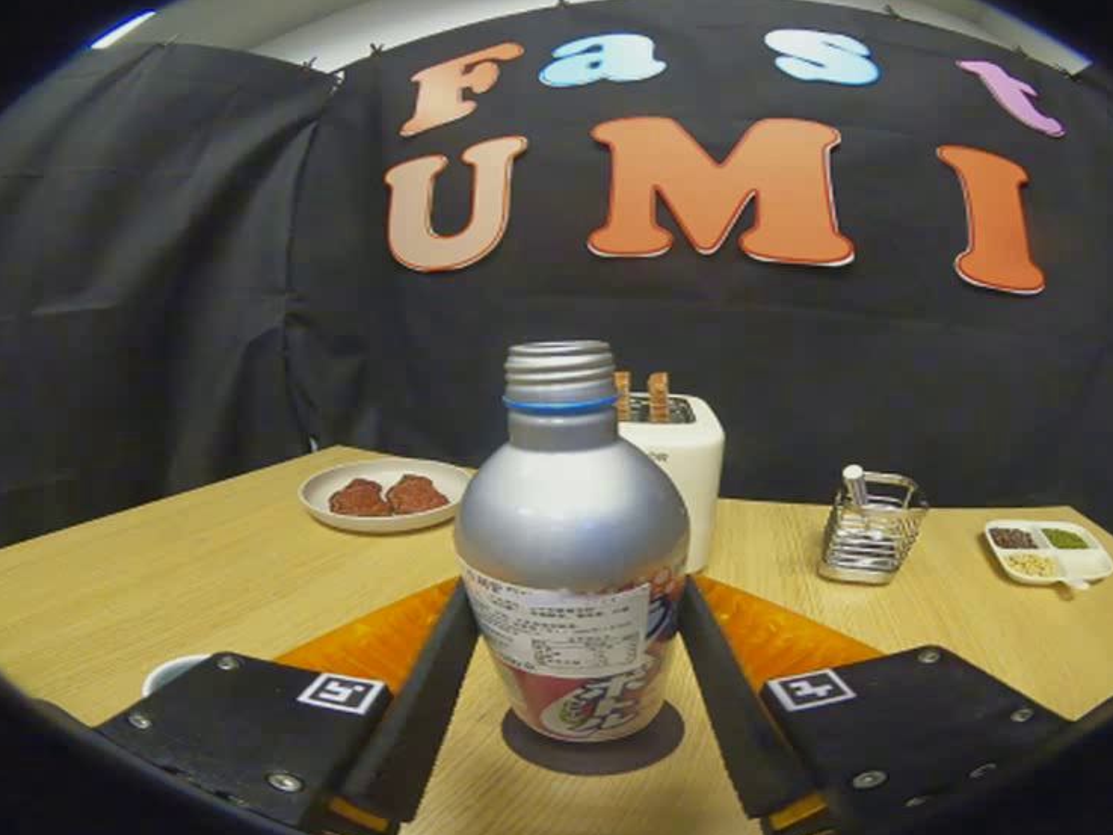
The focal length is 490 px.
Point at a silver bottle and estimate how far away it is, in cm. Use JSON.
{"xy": [574, 533], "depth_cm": 10.7}
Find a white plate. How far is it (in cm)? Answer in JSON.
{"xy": [387, 468], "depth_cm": 57.7}
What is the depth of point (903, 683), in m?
0.066
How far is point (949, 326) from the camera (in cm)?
51.5
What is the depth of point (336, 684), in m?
0.075
